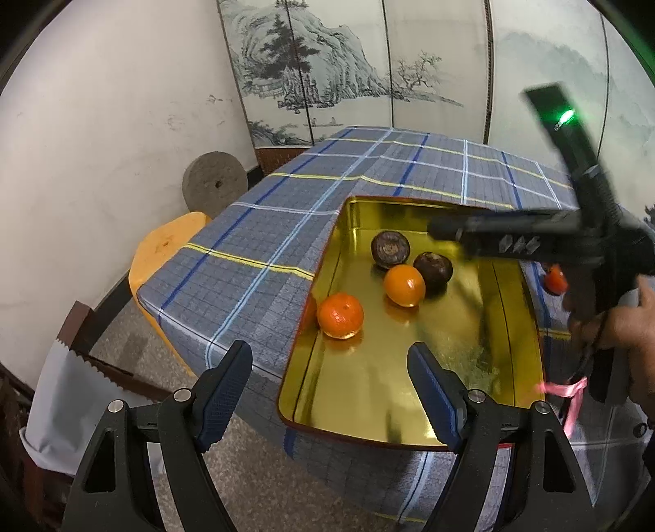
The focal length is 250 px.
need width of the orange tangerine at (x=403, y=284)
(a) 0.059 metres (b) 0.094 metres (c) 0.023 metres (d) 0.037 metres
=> (d) 0.037 metres
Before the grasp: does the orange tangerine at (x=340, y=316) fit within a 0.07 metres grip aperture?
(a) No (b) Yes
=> (b) Yes
